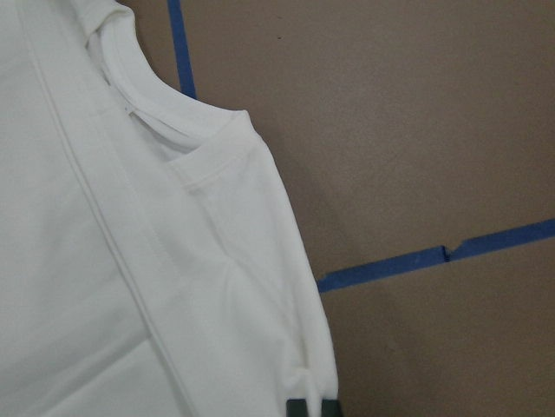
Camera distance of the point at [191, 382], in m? 0.201 meters
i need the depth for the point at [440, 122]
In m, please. 0.261 meters
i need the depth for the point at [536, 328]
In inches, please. 8.1 inches
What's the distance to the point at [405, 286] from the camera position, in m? 0.220 meters
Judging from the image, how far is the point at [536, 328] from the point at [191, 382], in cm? 17.9 centimeters
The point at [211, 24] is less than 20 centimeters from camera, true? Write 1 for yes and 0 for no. 0
